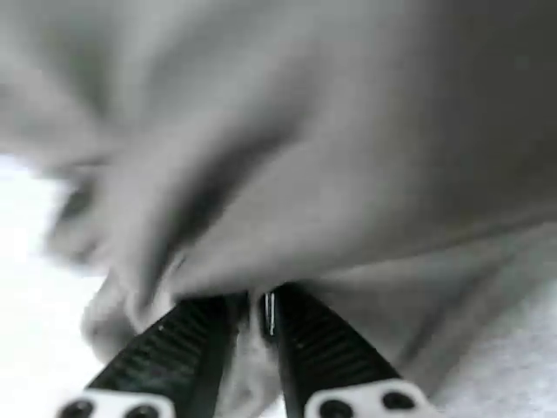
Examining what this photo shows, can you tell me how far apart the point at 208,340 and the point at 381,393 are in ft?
0.16

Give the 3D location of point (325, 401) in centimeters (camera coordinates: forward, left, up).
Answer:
(8.7, -1.2, -4.3)

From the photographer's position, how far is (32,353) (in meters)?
0.16

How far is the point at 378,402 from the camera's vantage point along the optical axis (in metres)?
0.09

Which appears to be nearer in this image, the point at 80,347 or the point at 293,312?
the point at 293,312

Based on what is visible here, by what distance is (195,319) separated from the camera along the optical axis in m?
0.12

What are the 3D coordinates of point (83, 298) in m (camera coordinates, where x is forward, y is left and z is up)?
(0.158, 0.074, -0.037)

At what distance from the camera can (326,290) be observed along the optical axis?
0.15 m

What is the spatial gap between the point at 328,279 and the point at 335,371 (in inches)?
1.97

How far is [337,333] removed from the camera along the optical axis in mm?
115

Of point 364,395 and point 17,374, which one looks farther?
point 17,374

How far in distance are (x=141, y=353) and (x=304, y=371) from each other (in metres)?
0.04

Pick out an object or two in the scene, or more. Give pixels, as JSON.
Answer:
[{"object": "olive shirt", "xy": [349, 175]}]

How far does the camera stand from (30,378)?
0.17 meters

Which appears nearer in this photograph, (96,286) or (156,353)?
(156,353)

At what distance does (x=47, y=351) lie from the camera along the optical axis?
163 millimetres

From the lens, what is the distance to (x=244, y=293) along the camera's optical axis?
0.14m

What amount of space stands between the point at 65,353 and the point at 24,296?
0.110ft
